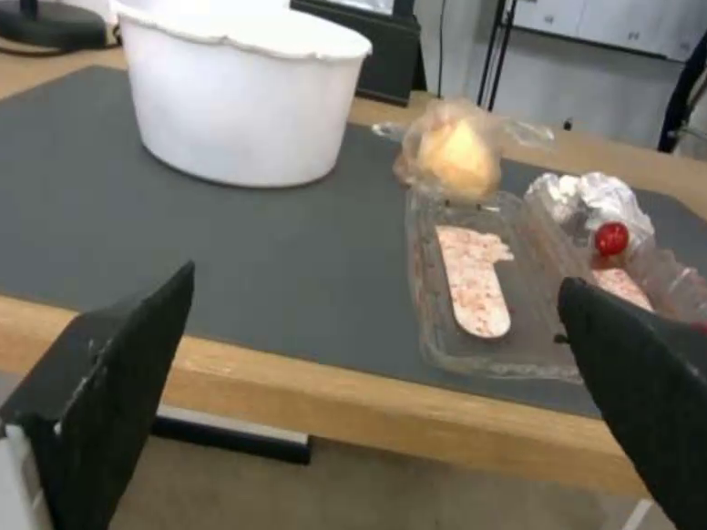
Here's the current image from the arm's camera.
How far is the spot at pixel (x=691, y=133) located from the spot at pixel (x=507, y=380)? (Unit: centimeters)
223.1 centimeters
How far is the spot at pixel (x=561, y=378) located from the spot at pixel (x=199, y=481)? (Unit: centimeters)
103.4 centimeters
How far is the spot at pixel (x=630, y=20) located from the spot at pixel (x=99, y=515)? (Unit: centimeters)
331.9 centimeters
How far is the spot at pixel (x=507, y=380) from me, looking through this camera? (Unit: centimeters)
26.7 centimeters
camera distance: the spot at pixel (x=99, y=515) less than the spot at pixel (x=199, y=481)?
Yes
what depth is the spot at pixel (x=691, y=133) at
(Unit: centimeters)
196.3 centimeters
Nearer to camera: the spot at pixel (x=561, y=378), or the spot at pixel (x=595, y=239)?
The spot at pixel (x=561, y=378)
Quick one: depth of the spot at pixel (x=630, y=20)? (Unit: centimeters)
270.5 centimeters
